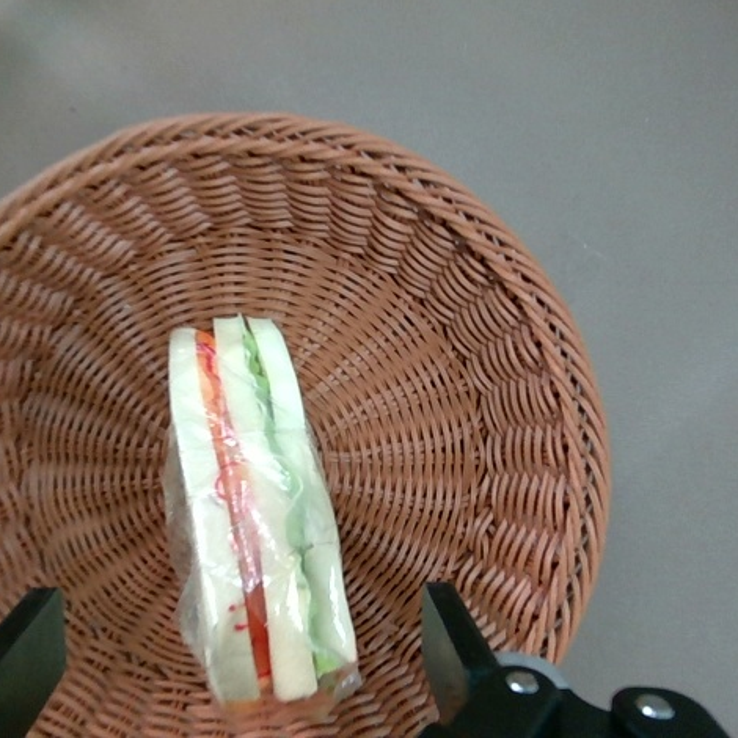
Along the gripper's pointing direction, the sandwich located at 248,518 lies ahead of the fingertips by 1.6 in.
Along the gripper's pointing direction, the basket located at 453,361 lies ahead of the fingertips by 5.0 in.
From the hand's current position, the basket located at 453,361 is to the right.
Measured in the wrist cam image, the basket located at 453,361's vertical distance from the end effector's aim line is 1.4 in up.
